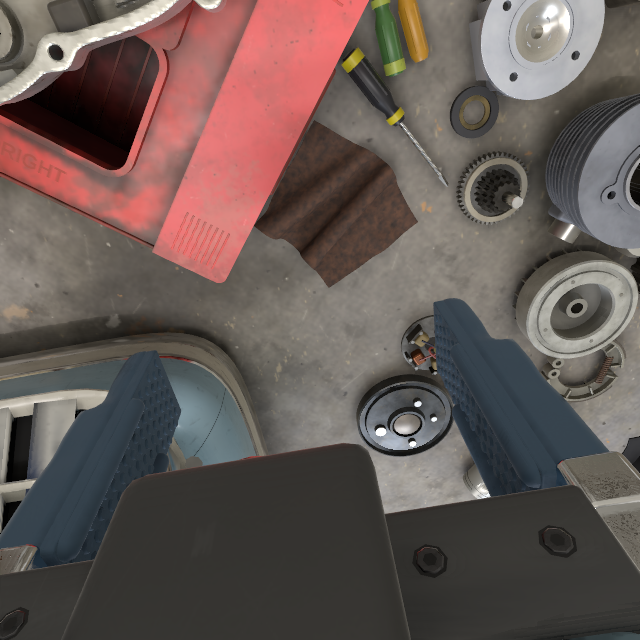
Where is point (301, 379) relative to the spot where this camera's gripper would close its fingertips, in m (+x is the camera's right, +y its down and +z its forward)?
(-0.021, 0.076, 0.513)

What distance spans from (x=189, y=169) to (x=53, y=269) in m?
0.345

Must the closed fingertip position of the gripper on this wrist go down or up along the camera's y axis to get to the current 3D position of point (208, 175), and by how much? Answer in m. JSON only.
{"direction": "up", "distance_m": 0.122}

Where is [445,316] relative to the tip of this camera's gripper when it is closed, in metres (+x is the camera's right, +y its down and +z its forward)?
(0.046, -0.015, -0.019)

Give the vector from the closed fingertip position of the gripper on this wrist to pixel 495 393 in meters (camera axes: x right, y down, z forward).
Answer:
(0.048, 0.004, -0.053)

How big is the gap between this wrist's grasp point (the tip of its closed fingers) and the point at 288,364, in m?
0.503

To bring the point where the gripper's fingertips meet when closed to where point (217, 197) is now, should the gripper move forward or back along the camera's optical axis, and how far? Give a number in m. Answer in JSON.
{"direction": "forward", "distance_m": 0.184}

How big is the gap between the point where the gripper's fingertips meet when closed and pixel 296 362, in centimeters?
50.1

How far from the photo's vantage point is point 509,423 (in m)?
0.096

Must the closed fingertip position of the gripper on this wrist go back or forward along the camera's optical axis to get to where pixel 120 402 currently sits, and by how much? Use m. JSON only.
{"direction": "back", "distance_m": 0.030}

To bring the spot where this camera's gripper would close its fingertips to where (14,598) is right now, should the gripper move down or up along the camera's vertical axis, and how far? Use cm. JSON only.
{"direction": "down", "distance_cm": 2.9}

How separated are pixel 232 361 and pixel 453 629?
1.923 feet

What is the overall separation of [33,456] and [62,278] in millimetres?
236

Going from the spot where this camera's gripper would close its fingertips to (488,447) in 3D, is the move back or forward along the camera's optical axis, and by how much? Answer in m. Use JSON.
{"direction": "back", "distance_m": 0.043}

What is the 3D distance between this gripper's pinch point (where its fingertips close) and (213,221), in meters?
0.227

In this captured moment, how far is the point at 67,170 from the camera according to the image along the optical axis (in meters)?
0.333

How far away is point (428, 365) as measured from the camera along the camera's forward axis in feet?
2.179

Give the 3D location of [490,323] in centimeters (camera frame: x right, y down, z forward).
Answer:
(24.6, 0.5, 64.1)

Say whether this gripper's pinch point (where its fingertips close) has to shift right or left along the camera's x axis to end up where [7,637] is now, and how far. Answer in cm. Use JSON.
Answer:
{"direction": "left", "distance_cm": 3.7}

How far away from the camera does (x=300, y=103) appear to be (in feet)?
1.029
